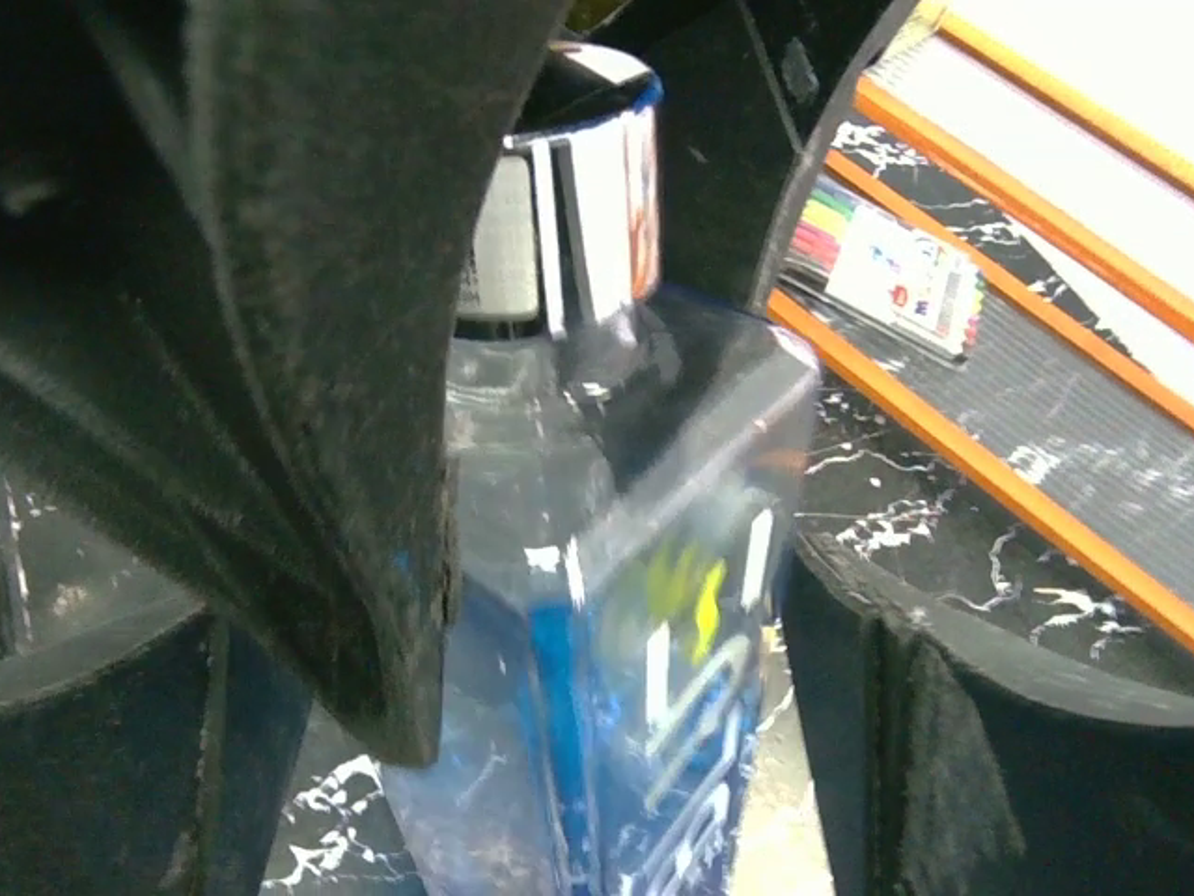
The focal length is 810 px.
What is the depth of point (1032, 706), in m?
0.07
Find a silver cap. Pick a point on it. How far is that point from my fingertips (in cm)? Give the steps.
Where the fingertips would meet: at (561, 552), depth ≈ 14.9 cm
Silver cap: at (560, 269), depth ≈ 8.9 cm
Ahead = object depth − fingertip depth = 8.9 − 14.9 = -6.0 cm
Right of the fingertips ≈ 0.3 cm
Down from the fingertips ≈ -3.8 cm
Distance = √(ahead² + right² + down²) = √((-6.0)² + 0.3² + (-3.8)²) = 7.1 cm
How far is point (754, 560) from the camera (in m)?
0.12
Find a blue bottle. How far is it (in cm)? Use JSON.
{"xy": [633, 392], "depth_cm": 9.8}
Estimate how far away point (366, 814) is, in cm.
31.0
